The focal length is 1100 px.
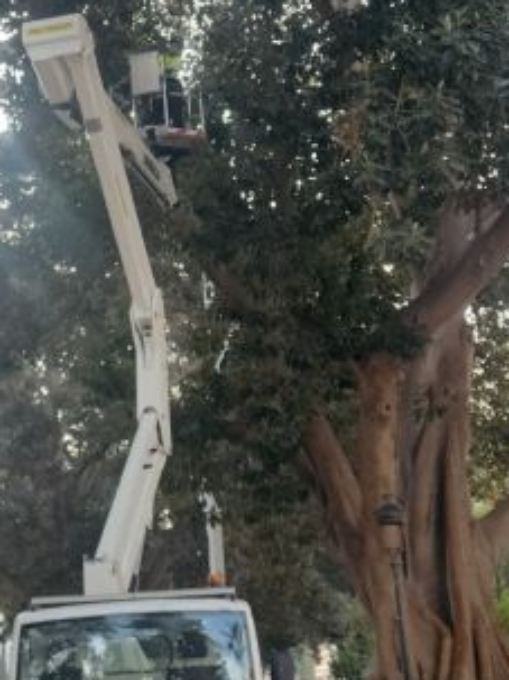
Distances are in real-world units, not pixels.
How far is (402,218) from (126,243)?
261 centimetres

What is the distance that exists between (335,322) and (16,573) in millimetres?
14589

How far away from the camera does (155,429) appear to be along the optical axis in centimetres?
909

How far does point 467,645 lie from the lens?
45.9ft

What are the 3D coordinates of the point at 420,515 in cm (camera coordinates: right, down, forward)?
(217, 228, 1466)

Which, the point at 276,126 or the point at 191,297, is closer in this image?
the point at 276,126

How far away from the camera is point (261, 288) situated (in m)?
13.0

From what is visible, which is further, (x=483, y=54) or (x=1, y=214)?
(x=1, y=214)

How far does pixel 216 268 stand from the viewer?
1350cm

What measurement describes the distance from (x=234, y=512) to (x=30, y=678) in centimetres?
1167

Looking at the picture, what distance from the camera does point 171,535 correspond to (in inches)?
1028

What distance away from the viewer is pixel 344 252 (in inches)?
532

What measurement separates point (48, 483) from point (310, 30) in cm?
1491

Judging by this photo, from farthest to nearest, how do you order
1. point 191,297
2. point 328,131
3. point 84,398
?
point 84,398, point 191,297, point 328,131

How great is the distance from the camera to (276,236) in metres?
12.9

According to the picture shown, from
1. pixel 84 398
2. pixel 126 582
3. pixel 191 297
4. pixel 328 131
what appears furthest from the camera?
pixel 84 398

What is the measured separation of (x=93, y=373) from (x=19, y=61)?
198 inches

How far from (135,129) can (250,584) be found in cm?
1886

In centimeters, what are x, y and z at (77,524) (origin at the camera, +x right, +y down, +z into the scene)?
(-399, 412, 2480)

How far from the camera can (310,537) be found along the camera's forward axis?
76.4 ft

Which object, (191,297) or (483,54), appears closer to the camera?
(483,54)

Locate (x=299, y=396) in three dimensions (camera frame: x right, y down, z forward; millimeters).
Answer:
(508, 633, 12633)

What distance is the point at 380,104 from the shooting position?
411 inches
